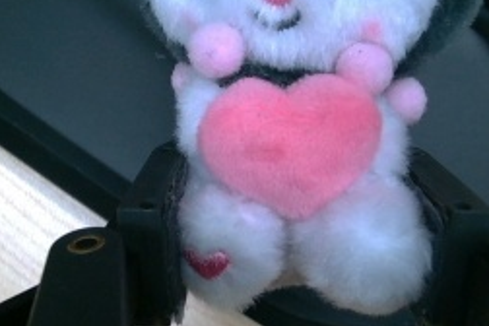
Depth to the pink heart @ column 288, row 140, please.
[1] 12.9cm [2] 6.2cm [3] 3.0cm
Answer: [2] 6.2cm
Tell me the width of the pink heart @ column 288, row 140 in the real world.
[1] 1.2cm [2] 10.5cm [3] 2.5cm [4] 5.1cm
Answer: [3] 2.5cm
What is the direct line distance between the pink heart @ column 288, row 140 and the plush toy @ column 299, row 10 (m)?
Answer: 0.019m
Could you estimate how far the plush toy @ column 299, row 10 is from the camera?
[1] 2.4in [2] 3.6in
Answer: [1] 2.4in
